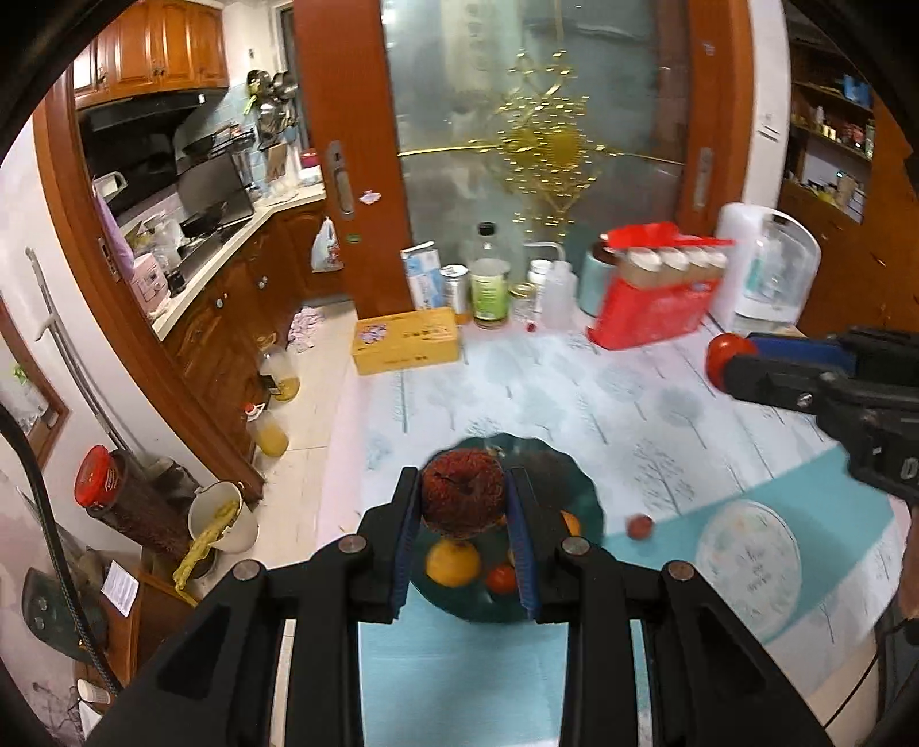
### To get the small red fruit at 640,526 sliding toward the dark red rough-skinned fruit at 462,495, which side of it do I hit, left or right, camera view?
Right.

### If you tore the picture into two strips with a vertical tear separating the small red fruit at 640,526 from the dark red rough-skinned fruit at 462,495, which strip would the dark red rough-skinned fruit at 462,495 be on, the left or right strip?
Left.

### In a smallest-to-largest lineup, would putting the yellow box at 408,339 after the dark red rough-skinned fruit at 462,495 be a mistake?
No.

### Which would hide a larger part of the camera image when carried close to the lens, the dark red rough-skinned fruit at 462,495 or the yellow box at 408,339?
The yellow box.

